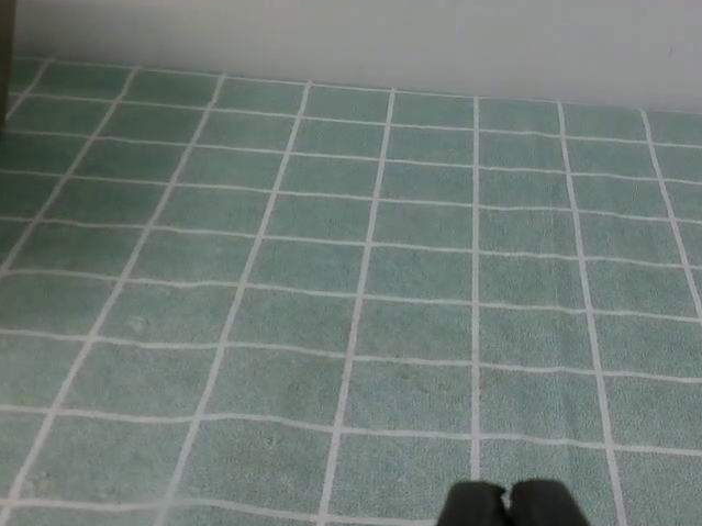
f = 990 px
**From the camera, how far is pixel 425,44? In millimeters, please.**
Roughly 585 millimeters

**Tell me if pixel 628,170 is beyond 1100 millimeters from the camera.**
Nope

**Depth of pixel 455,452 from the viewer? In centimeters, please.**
Roughly 34.2 centimeters

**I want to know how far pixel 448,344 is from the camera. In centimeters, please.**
Roughly 39.2 centimeters

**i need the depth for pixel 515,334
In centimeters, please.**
Roughly 39.8 centimeters

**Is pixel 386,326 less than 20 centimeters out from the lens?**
Nope

